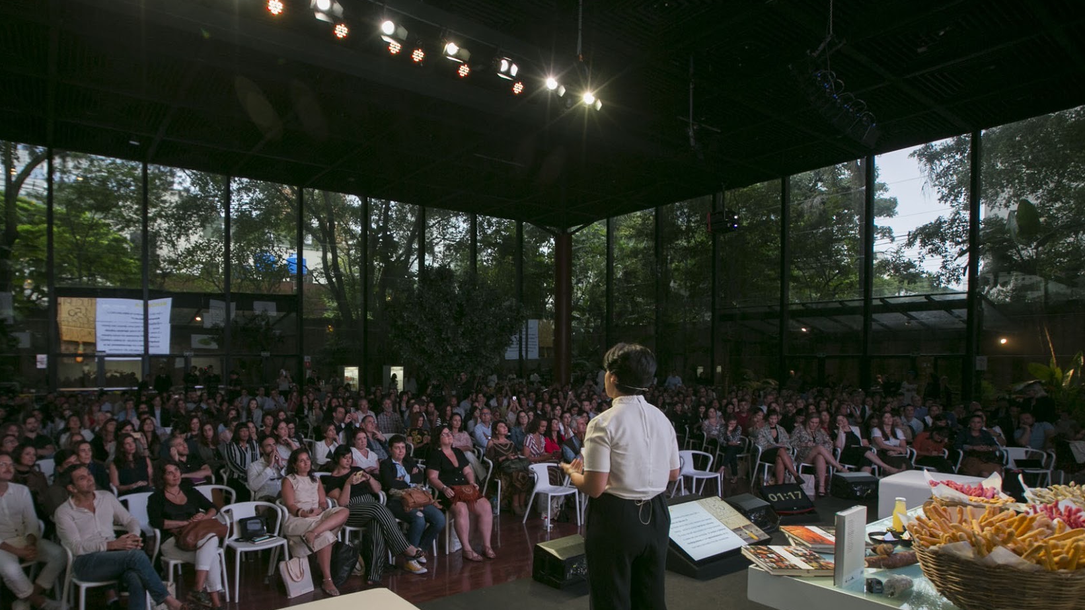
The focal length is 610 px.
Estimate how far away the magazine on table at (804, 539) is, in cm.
244.3
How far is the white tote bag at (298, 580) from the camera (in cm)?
434.0
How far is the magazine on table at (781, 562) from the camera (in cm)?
214.5
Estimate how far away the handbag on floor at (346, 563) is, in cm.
446.9
